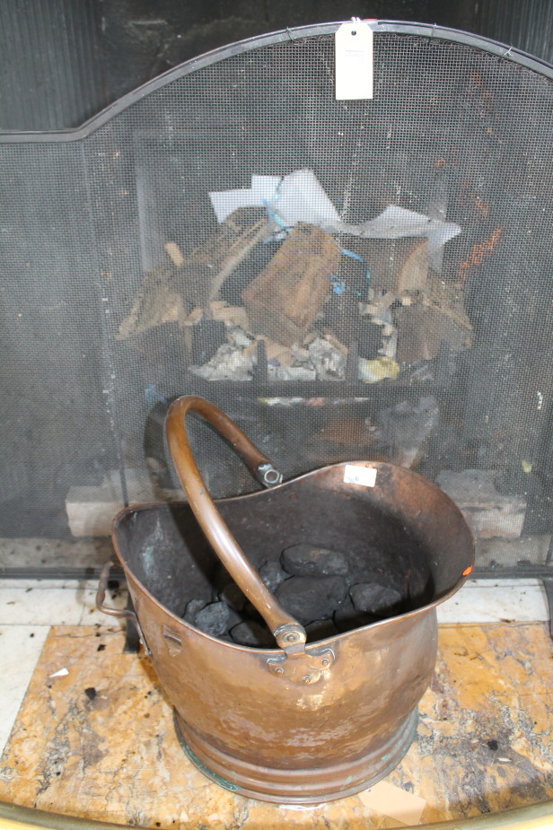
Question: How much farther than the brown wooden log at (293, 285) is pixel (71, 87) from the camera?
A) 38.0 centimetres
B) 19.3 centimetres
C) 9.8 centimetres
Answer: A)

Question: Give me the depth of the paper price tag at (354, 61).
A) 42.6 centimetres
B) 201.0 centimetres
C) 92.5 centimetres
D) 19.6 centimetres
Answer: C)

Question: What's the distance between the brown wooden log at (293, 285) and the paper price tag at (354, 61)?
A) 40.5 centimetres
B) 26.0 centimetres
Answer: B)

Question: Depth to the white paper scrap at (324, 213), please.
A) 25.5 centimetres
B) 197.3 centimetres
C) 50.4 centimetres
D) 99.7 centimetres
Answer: D)

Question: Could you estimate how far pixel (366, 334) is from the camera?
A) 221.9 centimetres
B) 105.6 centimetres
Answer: B)

